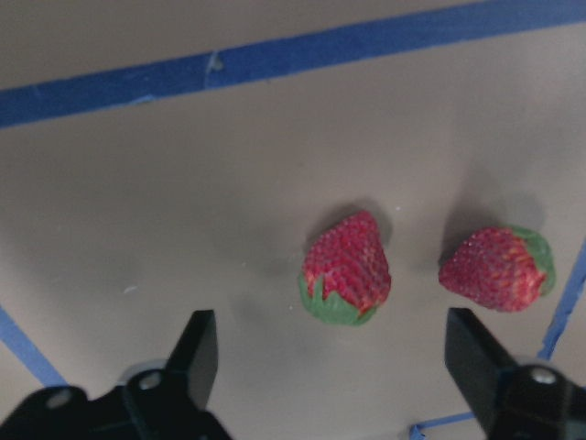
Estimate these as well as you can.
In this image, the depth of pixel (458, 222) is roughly 16cm.
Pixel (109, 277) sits 15cm from the camera.
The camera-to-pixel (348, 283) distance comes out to 13cm.
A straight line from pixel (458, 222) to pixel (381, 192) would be 4cm long.
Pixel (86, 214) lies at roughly 13cm from the camera.
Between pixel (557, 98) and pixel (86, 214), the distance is 15cm.
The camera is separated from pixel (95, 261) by 15cm.
